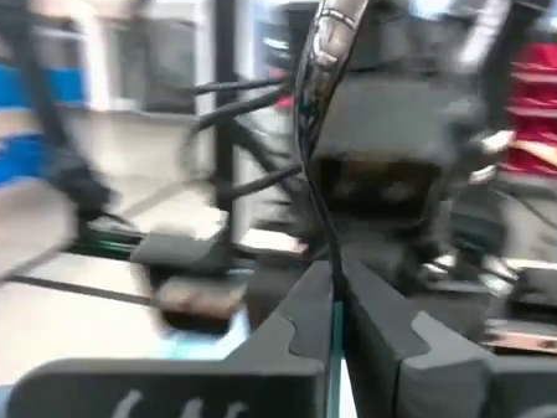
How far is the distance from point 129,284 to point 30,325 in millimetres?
460

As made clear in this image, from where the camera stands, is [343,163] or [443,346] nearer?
[443,346]

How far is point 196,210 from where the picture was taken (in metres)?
3.081

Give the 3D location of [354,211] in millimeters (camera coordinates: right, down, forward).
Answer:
(31, 1, 161)

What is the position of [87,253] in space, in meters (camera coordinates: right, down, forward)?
(-0.310, 0.073, 0.658)

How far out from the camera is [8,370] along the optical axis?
1457mm

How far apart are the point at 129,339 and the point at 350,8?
1.718m

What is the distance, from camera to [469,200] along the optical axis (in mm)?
502

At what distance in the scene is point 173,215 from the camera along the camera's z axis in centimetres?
296.9

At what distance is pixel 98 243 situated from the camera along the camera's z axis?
0.667 m

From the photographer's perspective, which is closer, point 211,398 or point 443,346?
point 211,398

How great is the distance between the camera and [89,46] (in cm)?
416.9

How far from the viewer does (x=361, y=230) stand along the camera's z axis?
16.0 cm

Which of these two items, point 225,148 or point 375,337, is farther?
point 225,148

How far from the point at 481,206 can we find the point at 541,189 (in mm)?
3863

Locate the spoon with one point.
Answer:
(319,39)

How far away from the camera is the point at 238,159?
0.539 meters

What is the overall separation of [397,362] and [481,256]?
0.533 meters
